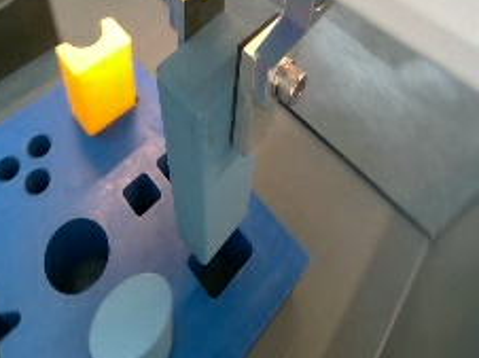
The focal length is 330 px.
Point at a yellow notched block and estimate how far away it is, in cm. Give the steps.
Pixel: (98, 79)
Opposite edges: (67, 85), (132, 67)
Apparent span = √((132 - 67)² + (85 - 67)²) = 67 px
True span ≈ 5.1 cm
Depth = focal length · true span / apparent span = 330 · 5.1 / 67 = 25.1 cm
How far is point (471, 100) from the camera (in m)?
0.296
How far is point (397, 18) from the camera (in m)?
0.060
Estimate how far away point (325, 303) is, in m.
0.274
